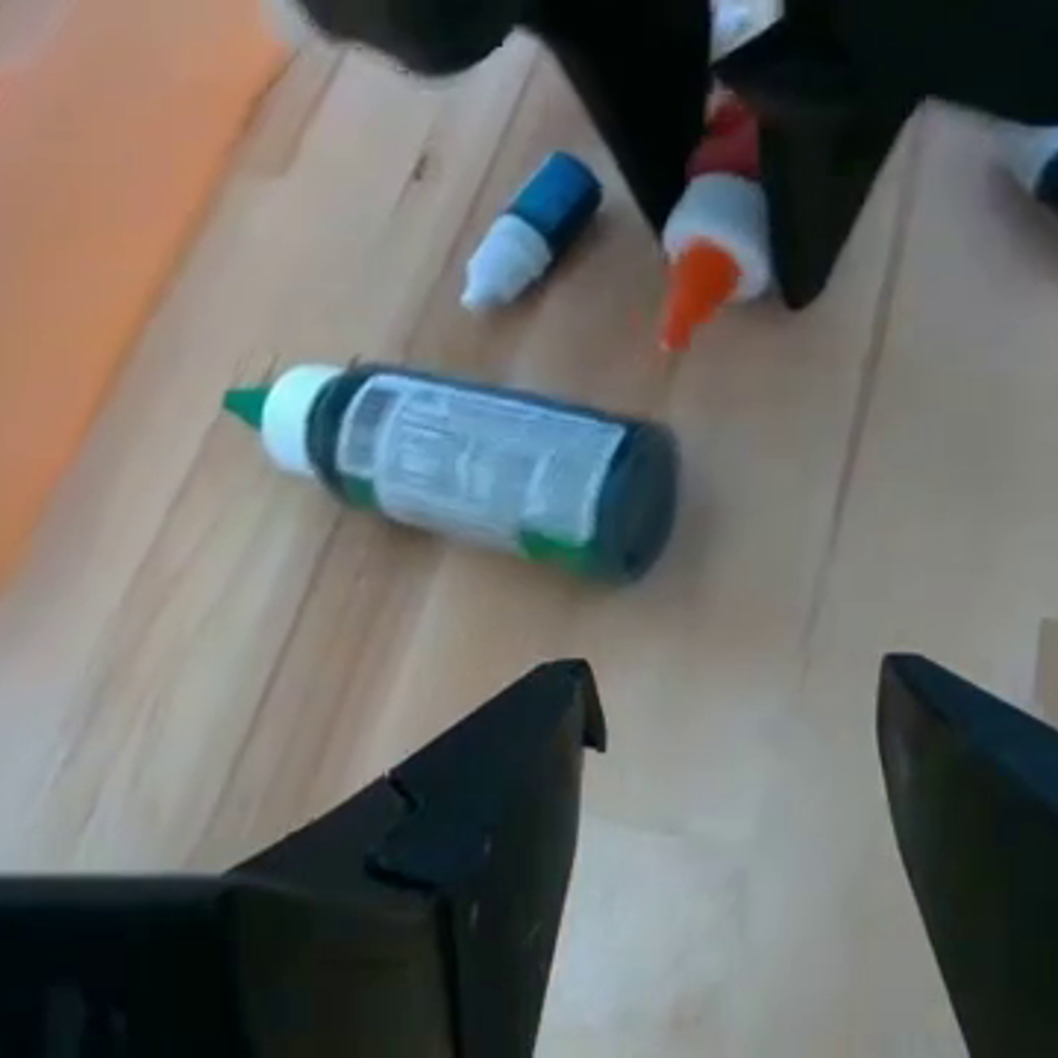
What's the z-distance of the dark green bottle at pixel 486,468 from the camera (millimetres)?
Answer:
I'd say 191 mm.
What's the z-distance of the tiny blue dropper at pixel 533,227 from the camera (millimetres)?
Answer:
I'd say 244 mm.
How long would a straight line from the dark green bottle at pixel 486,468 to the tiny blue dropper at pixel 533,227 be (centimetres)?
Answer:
Estimated: 8.4 cm.
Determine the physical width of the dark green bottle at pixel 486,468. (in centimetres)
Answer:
Something like 3.2 cm.
